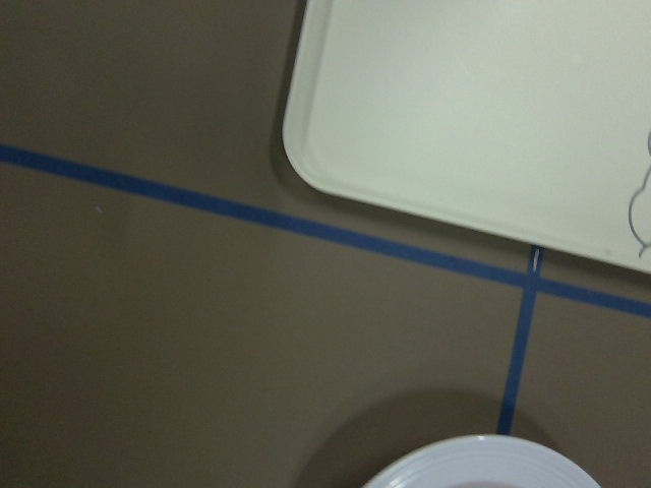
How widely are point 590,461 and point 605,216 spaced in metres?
0.17

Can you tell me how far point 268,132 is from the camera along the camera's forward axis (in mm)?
303

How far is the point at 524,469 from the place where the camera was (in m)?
0.29

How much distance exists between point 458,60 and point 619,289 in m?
0.20

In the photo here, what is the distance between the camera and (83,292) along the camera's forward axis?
0.29 meters

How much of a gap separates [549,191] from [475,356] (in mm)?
124

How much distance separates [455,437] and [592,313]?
0.13 m

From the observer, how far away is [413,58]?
31.4cm

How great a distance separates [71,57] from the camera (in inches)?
11.33

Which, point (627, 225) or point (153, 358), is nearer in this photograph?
point (153, 358)

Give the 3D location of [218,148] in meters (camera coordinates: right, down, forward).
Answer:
(-0.068, -0.062, 0.299)

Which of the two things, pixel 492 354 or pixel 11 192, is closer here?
pixel 11 192

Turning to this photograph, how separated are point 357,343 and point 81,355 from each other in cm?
17.0

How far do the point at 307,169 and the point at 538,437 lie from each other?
0.792 ft

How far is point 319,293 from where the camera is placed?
30.6 cm

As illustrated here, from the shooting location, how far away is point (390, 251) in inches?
12.32

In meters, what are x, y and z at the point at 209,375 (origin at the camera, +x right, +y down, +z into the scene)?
(-0.073, 0.081, 0.296)

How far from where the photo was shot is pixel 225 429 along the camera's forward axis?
297mm

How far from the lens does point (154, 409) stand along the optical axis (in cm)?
29.2

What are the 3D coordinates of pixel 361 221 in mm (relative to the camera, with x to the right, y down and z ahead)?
(23, -17, 311)

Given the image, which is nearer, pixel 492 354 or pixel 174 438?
pixel 174 438
